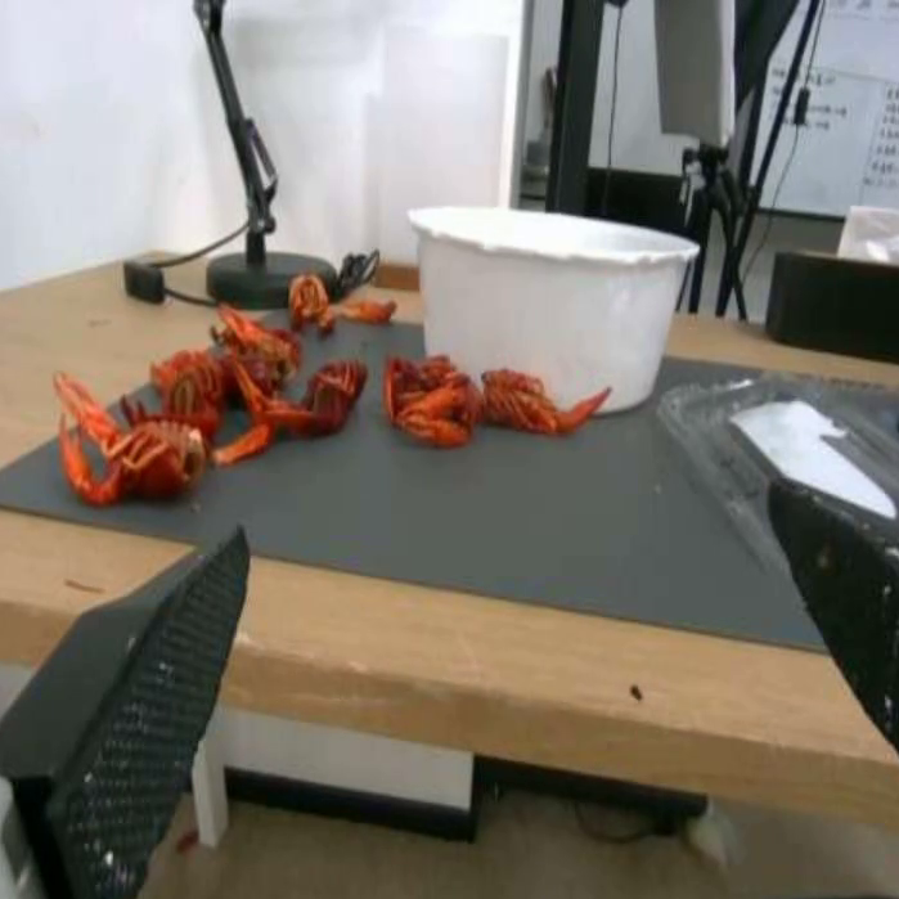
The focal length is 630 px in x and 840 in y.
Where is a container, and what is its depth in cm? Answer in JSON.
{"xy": [566, 300], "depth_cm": 40.7}
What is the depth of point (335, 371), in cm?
41.1
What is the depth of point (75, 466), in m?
0.30
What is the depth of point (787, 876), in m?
1.14
